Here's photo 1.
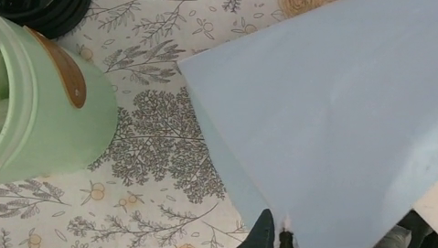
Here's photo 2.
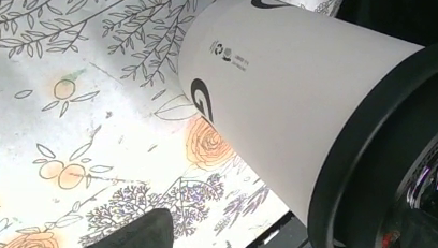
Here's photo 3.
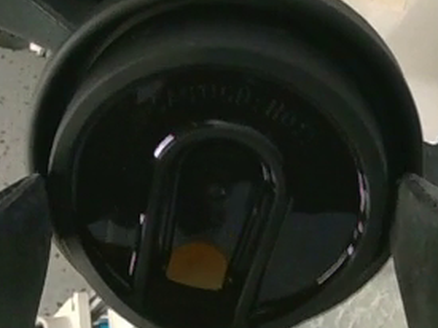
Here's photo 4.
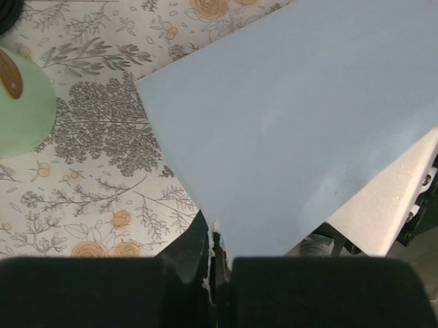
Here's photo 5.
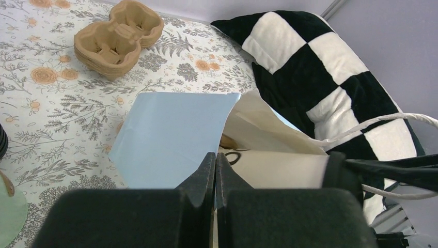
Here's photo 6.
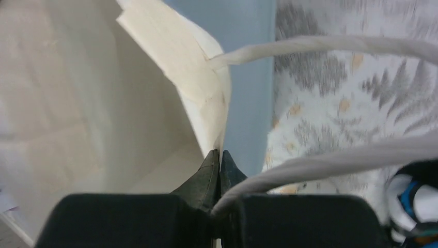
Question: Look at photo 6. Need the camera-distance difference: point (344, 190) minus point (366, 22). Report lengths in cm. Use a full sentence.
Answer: With point (366, 22) set to zero depth, point (344, 190) sits at 6.3 centimetres.

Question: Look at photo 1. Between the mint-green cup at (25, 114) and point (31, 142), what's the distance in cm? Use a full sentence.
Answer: The 3D distance between the mint-green cup at (25, 114) and point (31, 142) comes to 2.0 centimetres.

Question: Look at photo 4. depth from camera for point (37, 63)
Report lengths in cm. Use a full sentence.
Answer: Seen from the camera, point (37, 63) lies at a depth of 31.8 centimetres.

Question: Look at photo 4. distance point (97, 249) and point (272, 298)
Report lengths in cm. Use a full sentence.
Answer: Measured in 3D, the distance from point (97, 249) to point (272, 298) is 35.4 centimetres.

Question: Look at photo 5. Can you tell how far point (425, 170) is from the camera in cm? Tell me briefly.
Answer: Point (425, 170) is at a depth of 12.4 centimetres.

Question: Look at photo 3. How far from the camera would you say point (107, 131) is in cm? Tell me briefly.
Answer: From the lens, point (107, 131) is about 13.5 centimetres away.

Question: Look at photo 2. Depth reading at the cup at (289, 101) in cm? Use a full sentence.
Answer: Measured from the camera, the cup at (289, 101) is 15.3 centimetres away.

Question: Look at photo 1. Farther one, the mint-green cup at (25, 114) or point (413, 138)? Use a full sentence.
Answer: Of the two, the mint-green cup at (25, 114) and point (413, 138), the farther is the mint-green cup at (25, 114).

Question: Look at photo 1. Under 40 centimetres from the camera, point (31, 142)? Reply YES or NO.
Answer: YES

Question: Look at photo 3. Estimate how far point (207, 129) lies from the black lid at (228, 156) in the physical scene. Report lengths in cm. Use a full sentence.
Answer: The distance separating the black lid at (228, 156) and point (207, 129) is roughly 0.9 centimetres.

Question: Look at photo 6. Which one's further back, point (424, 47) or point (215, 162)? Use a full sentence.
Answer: Checking point (424, 47) against point (215, 162), the farther from the camera turns out to be point (424, 47).

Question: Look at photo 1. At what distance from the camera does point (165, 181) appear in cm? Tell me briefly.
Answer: Point (165, 181) sits 35.8 centimetres from the camera.

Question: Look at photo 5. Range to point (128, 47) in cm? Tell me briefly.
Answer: The depth of point (128, 47) is 46.7 centimetres.

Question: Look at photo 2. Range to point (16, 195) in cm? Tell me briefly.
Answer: The z-distance from the camera to point (16, 195) is 20.2 centimetres.

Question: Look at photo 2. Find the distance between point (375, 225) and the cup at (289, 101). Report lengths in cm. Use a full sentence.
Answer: Between point (375, 225) and the cup at (289, 101), the distance is 4.9 centimetres.

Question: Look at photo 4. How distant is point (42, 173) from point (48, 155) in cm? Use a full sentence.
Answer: Measured point to point, point (48, 155) and point (42, 173) are 2.0 centimetres apart.

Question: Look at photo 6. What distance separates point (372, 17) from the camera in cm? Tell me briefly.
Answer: Point (372, 17) appears at a camera distance of 25.8 centimetres.

